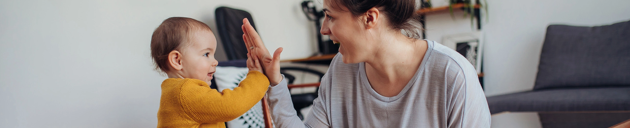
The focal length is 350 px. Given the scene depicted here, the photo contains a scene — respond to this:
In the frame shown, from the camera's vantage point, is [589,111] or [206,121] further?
[589,111]

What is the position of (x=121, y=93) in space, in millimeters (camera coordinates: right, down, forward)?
(-766, 115, 1415)

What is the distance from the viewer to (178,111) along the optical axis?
2.75ft

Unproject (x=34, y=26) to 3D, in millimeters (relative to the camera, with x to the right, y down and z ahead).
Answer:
(-882, -117, 1125)

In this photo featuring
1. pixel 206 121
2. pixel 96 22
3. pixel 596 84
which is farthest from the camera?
pixel 596 84

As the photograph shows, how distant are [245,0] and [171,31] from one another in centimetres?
162

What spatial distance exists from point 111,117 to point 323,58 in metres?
1.62

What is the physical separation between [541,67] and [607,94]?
71cm

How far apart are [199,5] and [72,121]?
0.95 metres

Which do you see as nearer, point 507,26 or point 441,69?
point 441,69

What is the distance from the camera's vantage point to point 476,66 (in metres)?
2.95

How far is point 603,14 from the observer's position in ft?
7.99

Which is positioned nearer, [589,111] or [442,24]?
[589,111]

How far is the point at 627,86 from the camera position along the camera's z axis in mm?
1998

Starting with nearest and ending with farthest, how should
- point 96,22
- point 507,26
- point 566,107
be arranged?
point 96,22
point 566,107
point 507,26

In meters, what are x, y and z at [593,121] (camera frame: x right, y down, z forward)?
(0.92, 0.19, 1.17)

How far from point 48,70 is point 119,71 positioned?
0.28 m

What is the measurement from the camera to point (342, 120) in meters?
1.11

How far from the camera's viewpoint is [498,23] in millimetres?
2858

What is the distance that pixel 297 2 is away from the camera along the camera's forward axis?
3077 millimetres

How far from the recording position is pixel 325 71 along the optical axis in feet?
10.7

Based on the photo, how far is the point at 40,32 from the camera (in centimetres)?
114

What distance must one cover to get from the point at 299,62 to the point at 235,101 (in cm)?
204
